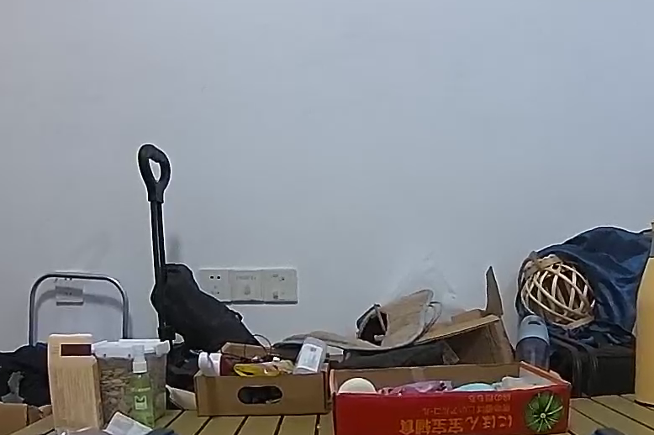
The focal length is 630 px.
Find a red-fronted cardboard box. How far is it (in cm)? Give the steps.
Location: (531, 411)
Endpoints: (333, 407), (569, 398)
Apparent span = sqrt((569 - 333)^2 + (407 - 398)^2) = 236 px
True span ≈ 32.0 cm
Distance from the camera = focal length * true span / apparent span = 630 * 32.0 / 236 = 85.4 cm
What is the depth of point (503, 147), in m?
1.641
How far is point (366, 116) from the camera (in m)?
1.615
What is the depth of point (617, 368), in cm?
123.7
